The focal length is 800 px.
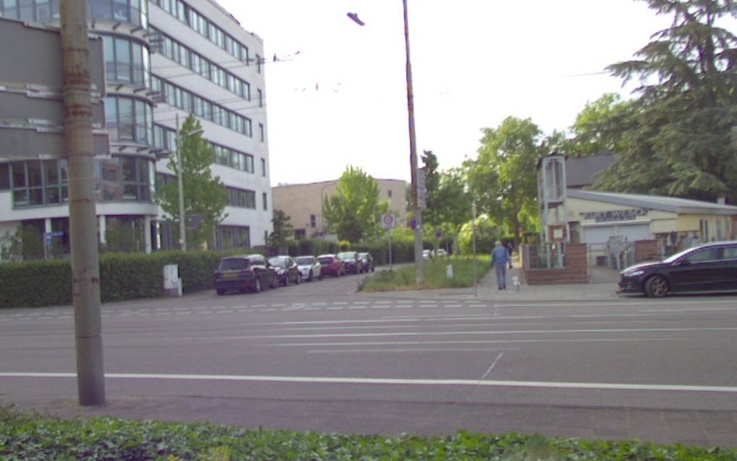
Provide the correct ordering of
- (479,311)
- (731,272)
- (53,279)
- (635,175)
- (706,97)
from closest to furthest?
(479,311), (731,272), (53,279), (635,175), (706,97)

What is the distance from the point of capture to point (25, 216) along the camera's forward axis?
3963cm

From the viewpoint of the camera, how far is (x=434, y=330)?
1674cm

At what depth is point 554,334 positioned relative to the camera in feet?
49.6

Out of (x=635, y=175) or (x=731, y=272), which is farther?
(x=635, y=175)

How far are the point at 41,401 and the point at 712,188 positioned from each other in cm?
7369

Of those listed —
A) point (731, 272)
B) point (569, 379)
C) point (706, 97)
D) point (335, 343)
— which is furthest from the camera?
point (706, 97)

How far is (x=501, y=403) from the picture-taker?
8659 mm

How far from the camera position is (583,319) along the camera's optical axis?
17.9 m

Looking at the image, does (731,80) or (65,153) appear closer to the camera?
(65,153)

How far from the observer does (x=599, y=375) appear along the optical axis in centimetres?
1066

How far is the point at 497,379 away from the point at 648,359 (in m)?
2.61

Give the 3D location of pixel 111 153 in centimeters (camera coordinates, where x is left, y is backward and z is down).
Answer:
(321, -963, -94)

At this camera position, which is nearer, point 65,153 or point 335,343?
point 65,153

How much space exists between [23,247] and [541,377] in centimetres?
3106

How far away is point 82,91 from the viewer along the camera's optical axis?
29.2 ft

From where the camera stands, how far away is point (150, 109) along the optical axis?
4336cm

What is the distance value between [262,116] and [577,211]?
120 feet

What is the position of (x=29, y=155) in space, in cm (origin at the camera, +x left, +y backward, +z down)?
(388, -870, -85)

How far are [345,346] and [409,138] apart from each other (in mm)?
17706

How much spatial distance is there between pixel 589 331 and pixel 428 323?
384 centimetres

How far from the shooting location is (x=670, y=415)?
787 cm

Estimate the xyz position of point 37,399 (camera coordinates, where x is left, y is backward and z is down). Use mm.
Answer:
(4298, -9775, 2133)
